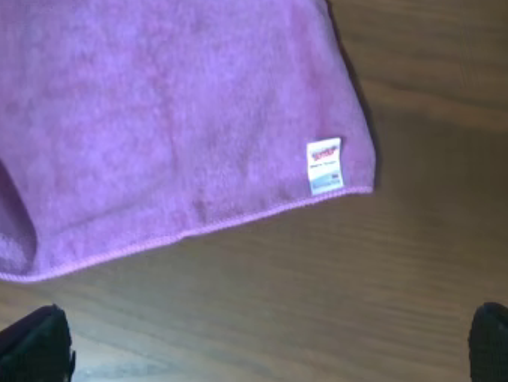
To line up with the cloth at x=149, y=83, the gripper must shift left.
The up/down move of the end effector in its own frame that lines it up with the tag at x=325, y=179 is 6.6 centimetres down.
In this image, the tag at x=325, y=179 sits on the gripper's right.
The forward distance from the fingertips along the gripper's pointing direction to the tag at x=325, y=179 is 20.6 centimetres.
